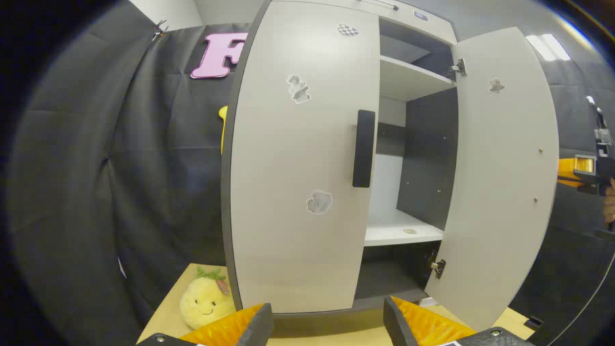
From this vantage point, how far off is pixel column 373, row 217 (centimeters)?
62.0 centimeters
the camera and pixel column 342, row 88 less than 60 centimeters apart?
Yep
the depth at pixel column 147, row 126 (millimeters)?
720 millimeters
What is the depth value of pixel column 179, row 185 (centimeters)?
79.5 centimeters
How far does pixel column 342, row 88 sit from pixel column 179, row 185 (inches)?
30.1 inches
